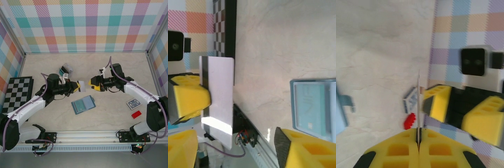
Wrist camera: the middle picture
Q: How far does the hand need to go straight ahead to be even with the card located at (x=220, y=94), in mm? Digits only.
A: 45
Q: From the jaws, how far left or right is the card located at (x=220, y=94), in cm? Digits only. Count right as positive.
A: -1.5
